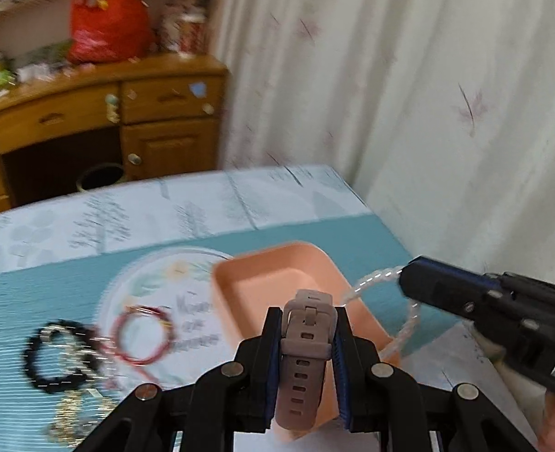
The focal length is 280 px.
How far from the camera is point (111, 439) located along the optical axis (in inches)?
1.89

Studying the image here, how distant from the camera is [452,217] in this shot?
1.110ft

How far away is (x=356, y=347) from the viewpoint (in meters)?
0.09

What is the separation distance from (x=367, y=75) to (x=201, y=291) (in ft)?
1.45

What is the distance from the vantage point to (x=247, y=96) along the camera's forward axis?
2.473 ft

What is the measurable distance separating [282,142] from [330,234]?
385 mm

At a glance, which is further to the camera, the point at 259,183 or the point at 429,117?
the point at 259,183

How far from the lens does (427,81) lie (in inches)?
12.17

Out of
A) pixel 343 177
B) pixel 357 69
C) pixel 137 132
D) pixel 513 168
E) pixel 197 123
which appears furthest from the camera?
pixel 197 123

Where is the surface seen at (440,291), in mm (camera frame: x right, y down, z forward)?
(76, 30, 113)

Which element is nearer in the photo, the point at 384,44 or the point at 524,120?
the point at 524,120

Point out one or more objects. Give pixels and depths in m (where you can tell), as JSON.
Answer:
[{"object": "dusty-pink watch strap", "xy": [303, 357], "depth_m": 0.094}, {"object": "curtain", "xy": [441, 71], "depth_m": 0.285}, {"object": "empty peach tray", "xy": [257, 288], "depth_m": 0.308}, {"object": "wooden desk", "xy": [74, 127], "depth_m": 0.686}, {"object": "gold chain", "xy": [69, 416]}, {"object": "red bangle", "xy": [139, 336]}]

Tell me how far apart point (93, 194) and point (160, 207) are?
12.4cm

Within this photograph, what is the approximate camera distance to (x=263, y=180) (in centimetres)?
47.2

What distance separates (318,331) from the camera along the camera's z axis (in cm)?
9.7

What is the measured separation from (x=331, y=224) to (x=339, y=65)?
342 mm

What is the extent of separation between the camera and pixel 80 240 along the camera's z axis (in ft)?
1.00

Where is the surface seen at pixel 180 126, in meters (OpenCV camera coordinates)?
(-0.332, -0.339, 0.883)
